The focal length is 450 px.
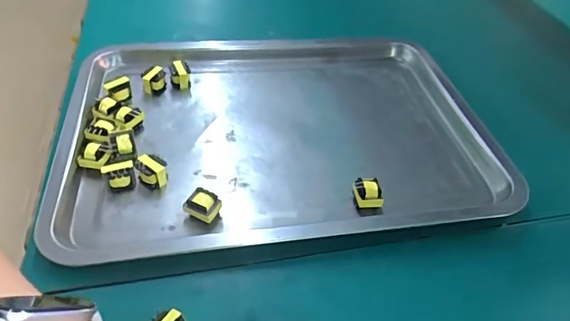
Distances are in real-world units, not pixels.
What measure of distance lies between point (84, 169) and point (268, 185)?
15.5 centimetres

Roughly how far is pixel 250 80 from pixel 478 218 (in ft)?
0.881

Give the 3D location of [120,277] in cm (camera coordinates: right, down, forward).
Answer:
(-11.3, 8.0, 30.7)

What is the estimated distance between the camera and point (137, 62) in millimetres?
481

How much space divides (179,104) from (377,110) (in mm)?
201

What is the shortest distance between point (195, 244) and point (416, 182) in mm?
191

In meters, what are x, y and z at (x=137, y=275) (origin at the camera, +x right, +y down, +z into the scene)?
(-0.102, 0.079, 0.309)

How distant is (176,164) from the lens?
0.394 meters

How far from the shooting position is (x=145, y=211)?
0.355 meters

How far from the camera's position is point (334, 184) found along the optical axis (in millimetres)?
371

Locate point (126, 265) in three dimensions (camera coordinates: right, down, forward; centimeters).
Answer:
(-10.8, 7.2, 30.6)

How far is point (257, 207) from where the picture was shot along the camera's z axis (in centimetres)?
36.0

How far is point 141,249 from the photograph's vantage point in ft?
1.017

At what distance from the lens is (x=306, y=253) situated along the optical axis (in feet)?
1.092

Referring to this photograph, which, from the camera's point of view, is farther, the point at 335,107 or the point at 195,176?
the point at 335,107

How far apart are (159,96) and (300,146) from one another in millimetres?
160

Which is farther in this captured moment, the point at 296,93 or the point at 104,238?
the point at 296,93

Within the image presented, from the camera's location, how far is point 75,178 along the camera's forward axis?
37.2 centimetres

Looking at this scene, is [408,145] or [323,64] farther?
[323,64]

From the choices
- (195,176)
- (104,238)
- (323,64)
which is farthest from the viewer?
(323,64)

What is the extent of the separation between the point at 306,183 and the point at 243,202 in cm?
5.5

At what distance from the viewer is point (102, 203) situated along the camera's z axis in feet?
1.181

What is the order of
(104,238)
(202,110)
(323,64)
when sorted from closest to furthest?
(104,238)
(202,110)
(323,64)
